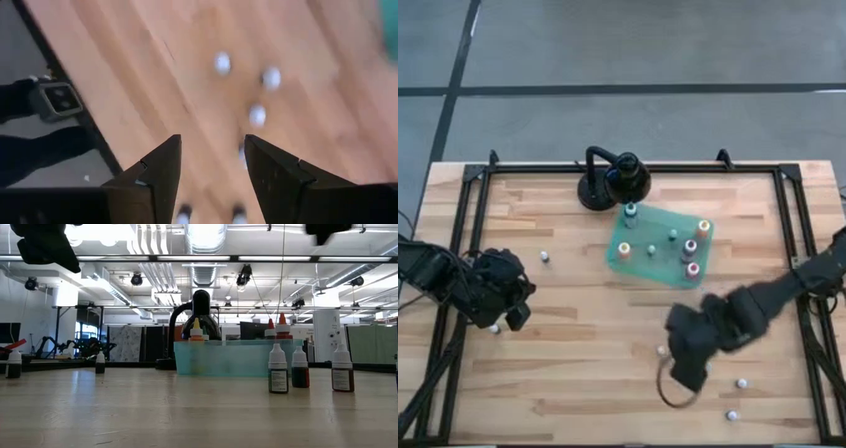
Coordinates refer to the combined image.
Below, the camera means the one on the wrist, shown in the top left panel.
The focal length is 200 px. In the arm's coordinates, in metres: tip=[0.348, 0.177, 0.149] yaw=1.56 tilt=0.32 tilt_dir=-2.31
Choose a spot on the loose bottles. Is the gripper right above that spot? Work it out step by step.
Loose bottles: pixel (257, 115)
Going straight down, the gripper lands at: (235, 108)
Gap right in the image: about 0.025 m
Gap up in the image: about -0.002 m
Image right, in the arm's axes = (cos(yaw), sin(yaw)) = (cos(1.56), sin(1.56)) = (0.011, 1.000)
Image up, in the arm's axes = (-sin(yaw), cos(yaw)) = (-1.000, 0.011)
Move = gap right * image right + gap up * image up = 0.025 * (0.011, 1.000) + (-0.002) * (-1.000, 0.011) = (0.002, 0.025) m
Goal = tip + move = (0.348, 0.177) + (0.002, 0.025) = (0.350, 0.202) m
Length of the move = sqrt(0.002^2 + 0.025^2) = 0.025 m
Lined up (within 0.02 m)? 0.025 >= 0.02, so no
